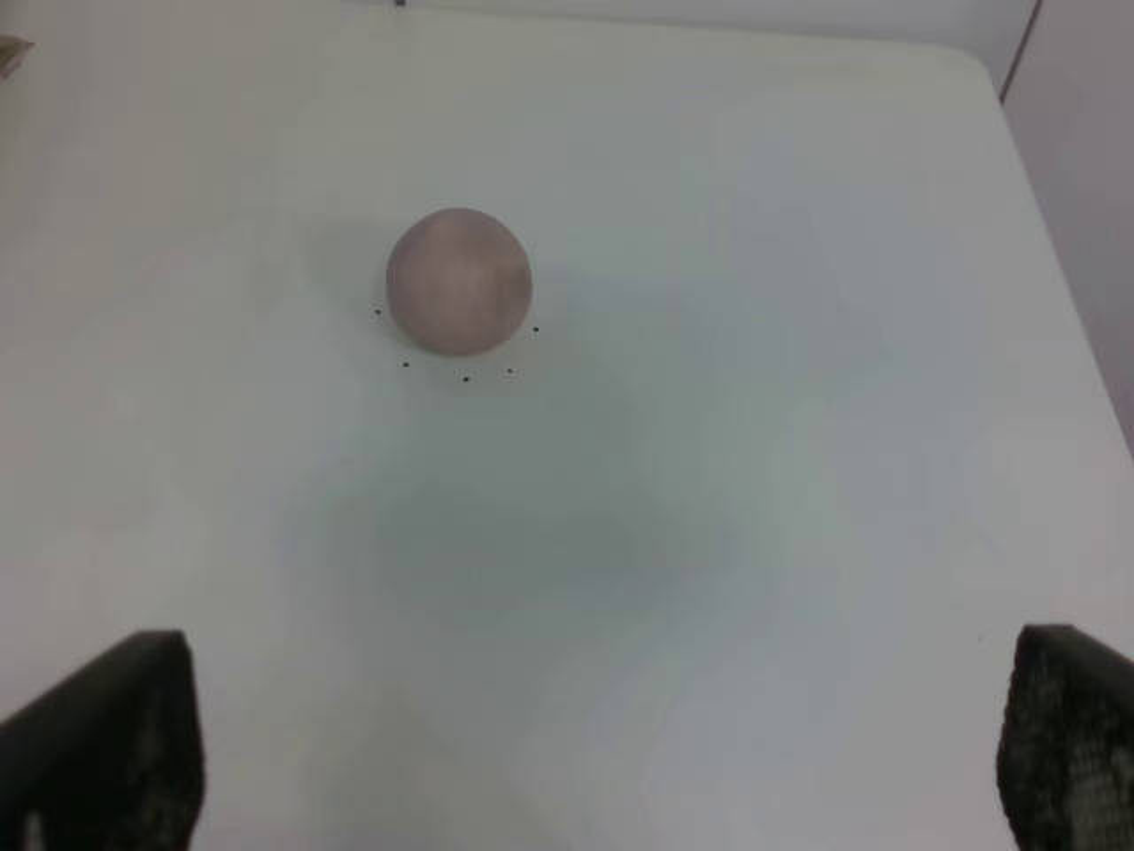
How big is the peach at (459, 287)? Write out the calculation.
Real size ≈ 5.6 cm
Edges: (459, 208), (459, 355)
Size in pixels = 355 - 208 = 147 px
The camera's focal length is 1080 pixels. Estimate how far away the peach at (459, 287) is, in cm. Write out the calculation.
Distance from the camera = focal length * real size / size in pixels = 1080 * 5.6 / 147 = 41.1 cm
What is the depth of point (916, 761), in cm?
34.5
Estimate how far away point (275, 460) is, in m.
0.40
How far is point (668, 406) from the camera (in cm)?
43.5
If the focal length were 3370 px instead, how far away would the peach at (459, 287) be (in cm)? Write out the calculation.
Distance from the camera = focal length * real size / size in pixels = 3370 * 5.6 / 147 = 128.4 cm
